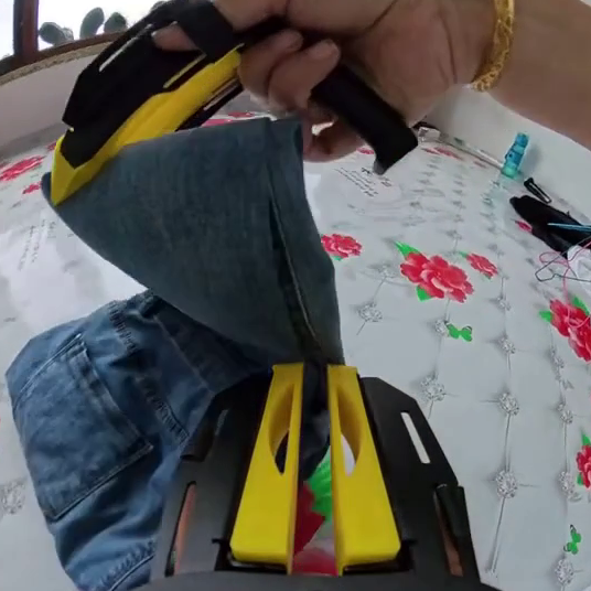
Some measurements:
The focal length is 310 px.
Along the camera's viewing axis, point (412, 255) is 21.7 inches out.
Seen from the camera, point (237, 111) lies at a depth of 50.2 inches.
Between point (566, 311) and point (383, 329), the nearer to the camera turns out to be point (383, 329).
The camera depth at point (504, 581) is 6.3 inches.
The photo places point (444, 110) at a depth of 64.2 inches.
Point (525, 147) sits 47.5 inches from the camera.
